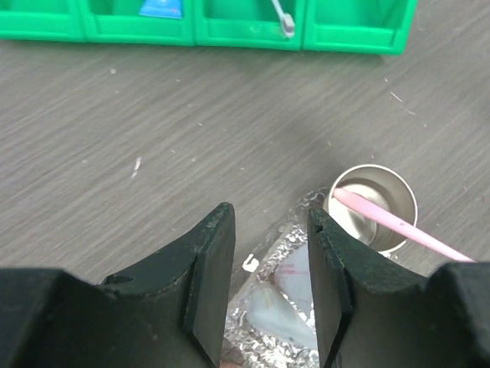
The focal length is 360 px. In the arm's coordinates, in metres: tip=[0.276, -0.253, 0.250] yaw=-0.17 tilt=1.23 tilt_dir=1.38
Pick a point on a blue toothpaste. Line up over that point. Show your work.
Blue toothpaste: at (161, 6)
Going straight down, the gripper lands at: (258, 266)
Offset right in the image: about -0.113 m
Offset up in the image: about 0.272 m
Image right, in the arm's axes = (cos(yaw), sin(yaw)) = (cos(-0.17), sin(-0.17)) = (0.986, -0.169)
Image up, in the arm's axes = (-sin(yaw), cos(yaw)) = (0.169, 0.986)
Move = offset right * image right + offset up * image up = -0.113 * (0.986, -0.169) + 0.272 * (0.169, 0.986) = (-0.065, 0.287) m
Target = tip + move = (0.276, -0.253) + (-0.065, 0.287) = (0.211, 0.034) m
Distance to move = sqrt((-0.065)^2 + 0.287^2) = 0.294 m
Lined up before moving (within 0.02 m)? 0.294 >= 0.02, so no
